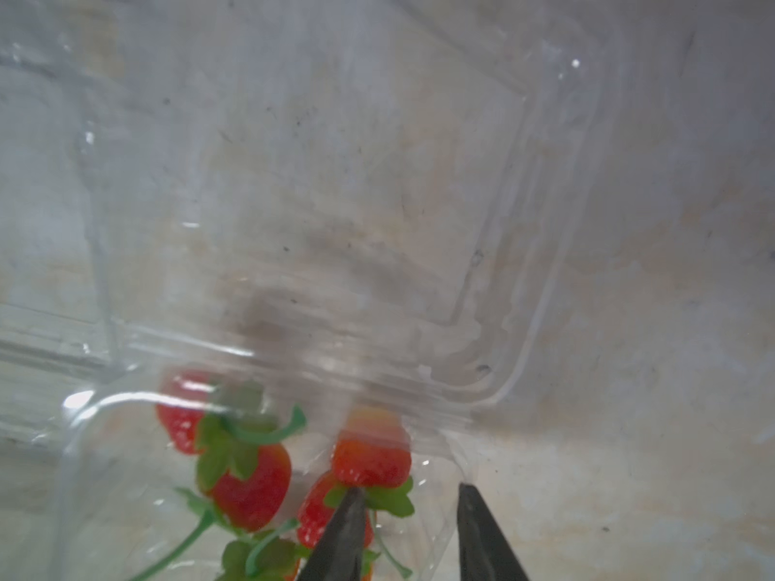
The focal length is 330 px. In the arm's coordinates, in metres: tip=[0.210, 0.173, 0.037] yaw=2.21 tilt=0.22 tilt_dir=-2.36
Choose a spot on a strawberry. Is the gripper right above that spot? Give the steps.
Strawberry: at (371, 458)
Where the gripper would land: (416, 464)
Error right in the image ≈ -0.013 m
Error up in the image ≈ 0.004 m
Image right, in the arm's axes = (cos(yaw), sin(yaw)) = (cos(2.21), sin(2.21)) = (-0.597, 0.803)
Image up, in the arm's axes = (-sin(yaw), cos(yaw)) = (-0.803, -0.597)
Move = error right · image right + error up · image up = -0.013 · (-0.597, 0.803) + 0.004 · (-0.803, -0.597) = (0.005, -0.013) m
New position = tip + move = (0.210, 0.173) + (0.005, -0.013) = (0.215, 0.160) m
Distance to move = √(0.005² + (-0.013)²) = 0.014 m
Lined up (within 0.02 m)? 0.014 < 0.02, so yes
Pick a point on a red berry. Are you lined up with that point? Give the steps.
Red berry: at (249, 501)
Where the gripper would land: (416, 464)
Error right in the image ≈ -0.049 m
Error up in the image ≈ -0.005 m
Image right, in the arm's axes = (cos(yaw), sin(yaw)) = (cos(2.21), sin(2.21)) = (-0.597, 0.803)
Image up, in the arm's axes = (-sin(yaw), cos(yaw)) = (-0.803, -0.597)
Move = error right · image right + error up · image up = -0.049 · (-0.597, 0.803) + (-0.005) · (-0.803, -0.597) = (0.033, -0.036) m
New position = tip + move = (0.210, 0.173) + (0.033, -0.036) = (0.243, 0.137) m
Distance to move = √(0.033² + (-0.036)²) = 0.049 m
Lined up (within 0.02 m)? 0.049 ≥ 0.02, so no
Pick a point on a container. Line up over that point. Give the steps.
Container: at (274, 194)
Where the gripper would land: (416, 464)
Error right in the image ≈ -0.044 m
Error up in the image ≈ 0.077 m
Image right, in the arm's axes = (cos(yaw), sin(yaw)) = (cos(2.21), sin(2.21)) = (-0.597, 0.803)
Image up, in the arm's axes = (-sin(yaw), cos(yaw)) = (-0.803, -0.597)
Move = error right · image right + error up · image up = -0.044 · (-0.597, 0.803) + 0.077 · (-0.803, -0.597) = (-0.036, -0.081) m
New position = tip + move = (0.210, 0.173) + (-0.036, -0.081) = (0.174, 0.092) m
Distance to move = √((-0.036)² + (-0.081)²) = 0.089 m
Lined up to begin with (within 0.02 m)? 0.089 ≥ 0.02, so no
